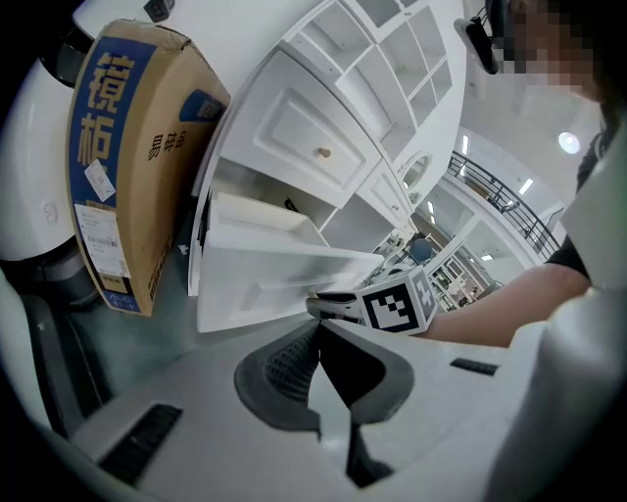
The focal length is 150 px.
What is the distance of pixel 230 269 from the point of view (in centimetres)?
13.7

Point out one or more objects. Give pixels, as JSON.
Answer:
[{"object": "brown cardboard box", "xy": [128, 167]}]

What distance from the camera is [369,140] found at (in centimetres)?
33.7

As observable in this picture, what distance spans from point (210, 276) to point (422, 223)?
20.254ft

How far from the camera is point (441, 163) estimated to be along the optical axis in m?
1.599

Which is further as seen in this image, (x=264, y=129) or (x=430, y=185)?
(x=430, y=185)

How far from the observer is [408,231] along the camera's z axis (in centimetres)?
160.3

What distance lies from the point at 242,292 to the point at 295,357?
0.120 m

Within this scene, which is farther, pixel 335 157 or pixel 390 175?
pixel 390 175

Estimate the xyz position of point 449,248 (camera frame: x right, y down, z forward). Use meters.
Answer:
(3.311, 0.018, 2.951)

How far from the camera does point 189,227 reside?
0.647m

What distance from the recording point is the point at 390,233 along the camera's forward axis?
92.5 cm

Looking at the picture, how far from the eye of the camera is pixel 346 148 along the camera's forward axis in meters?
0.329

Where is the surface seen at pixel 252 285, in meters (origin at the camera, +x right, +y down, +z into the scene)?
(-0.078, 0.047, 0.170)

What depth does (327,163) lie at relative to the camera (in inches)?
13.38

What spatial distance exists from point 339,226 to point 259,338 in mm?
1129

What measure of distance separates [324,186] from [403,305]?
350 mm

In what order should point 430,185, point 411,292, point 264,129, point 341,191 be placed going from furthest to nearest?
point 430,185
point 341,191
point 264,129
point 411,292
